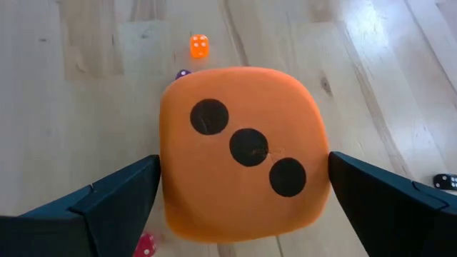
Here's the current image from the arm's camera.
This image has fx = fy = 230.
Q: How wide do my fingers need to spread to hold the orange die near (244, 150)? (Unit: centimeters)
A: 7.5 cm.
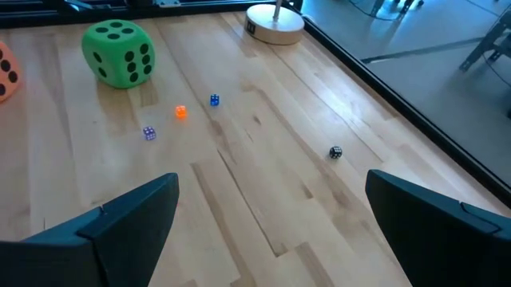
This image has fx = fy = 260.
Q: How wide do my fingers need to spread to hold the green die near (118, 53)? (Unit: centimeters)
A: 10.4 cm.
